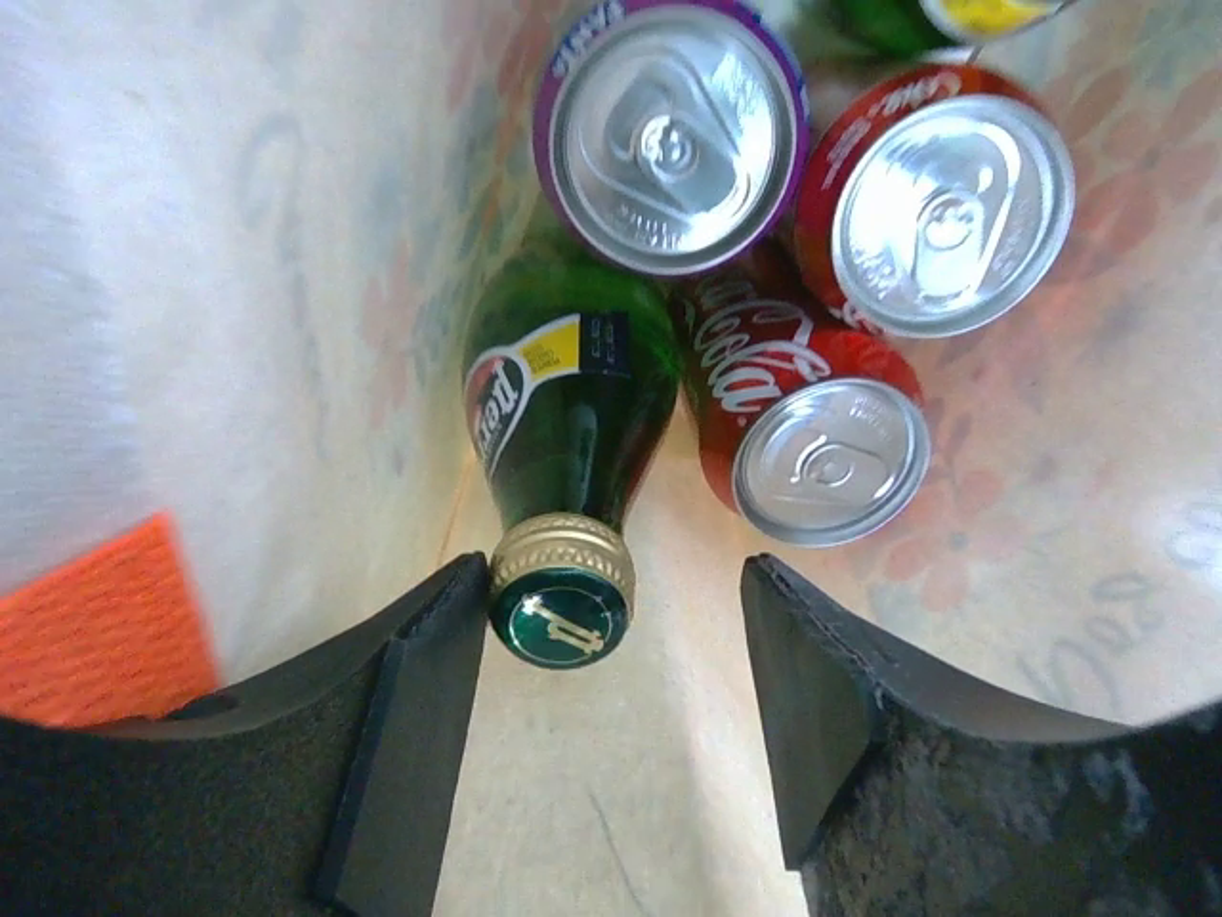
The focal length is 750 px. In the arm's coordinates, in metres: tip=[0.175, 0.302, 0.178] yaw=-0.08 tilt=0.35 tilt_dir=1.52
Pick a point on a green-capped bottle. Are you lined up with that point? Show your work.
Green-capped bottle: pixel (569, 362)
Where the gripper would land: (614, 560)
Gap right in the image ≈ -0.010 m
Gap up in the image ≈ 0.027 m
Image right, in the arm's axes = (cos(yaw), sin(yaw)) = (cos(-0.08), sin(-0.08)) = (0.997, -0.080)
Image up, in the arm's axes = (-sin(yaw), cos(yaw)) = (0.080, 0.997)
Move = gap right × image right + gap up × image up = -0.010 × (0.997, -0.080) + 0.027 × (0.080, 0.997) = (-0.008, 0.028) m
Goal = tip + move = (0.175, 0.302) + (-0.008, 0.028) = (0.167, 0.330) m
Length of the move = √((-0.008)² + 0.028²) = 0.029 m
Lined up (within 0.02 m)? 0.029 ≥ 0.02, so no
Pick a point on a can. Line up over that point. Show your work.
Can: pixel (673, 119)
Where the gripper would land: (614, 560)
Gap right in the image ≈ 0.012 m
Gap up in the image ≈ 0.075 m
Image right, in the arm's axes = (cos(yaw), sin(yaw)) = (cos(-0.08), sin(-0.08)) = (0.997, -0.080)
Image up, in the arm's axes = (-sin(yaw), cos(yaw)) = (0.080, 0.997)
Move = gap right × image right + gap up × image up = 0.012 × (0.997, -0.080) + 0.075 × (0.080, 0.997) = (0.018, 0.074) m
Goal = tip + move = (0.175, 0.302) + (0.018, 0.074) = (0.193, 0.376) m
Length of the move = √(0.018² + 0.074²) = 0.076 m
Lined up already (within 0.02 m)? 0.076 ≥ 0.02, so no
